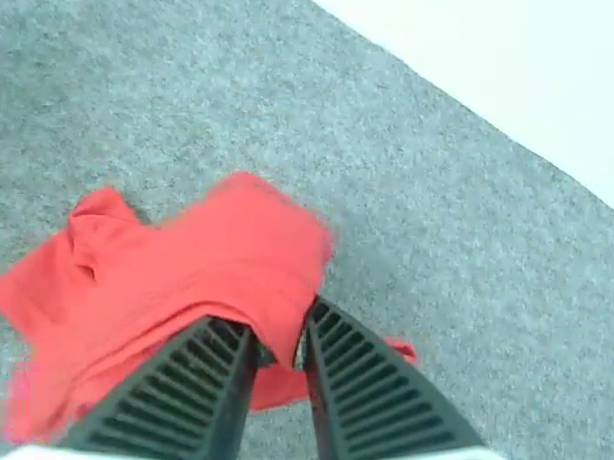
I want to know how far the spot at (600,245) is from the camera. No need to be exact. Don't use digits.

Fifty-five centimetres.

How far apart are the spot at (524,316) and the spot at (461,305) in real space, point to point? No need to be exact. Don't use digits.

Seven centimetres.

Distance of the spot at (262,119) from camera < 29 centimetres? Write 1 for yes and 0 for no.

0

I'd like the distance from the camera to the spot at (103,92). No need to be exact. Don't use digits.

Thirty-nine centimetres.

From the viewpoint of this shot, is the spot at (456,396) under 30 centimetres away? Write 1 for yes and 0 for no.

0

depth of the spot at (406,430)
No need to be exact. Don't use digits.

Nine centimetres.

From this vantage point, how far off is the spot at (461,305)? No need to be exact. Don't use digits.

Forty-six centimetres.

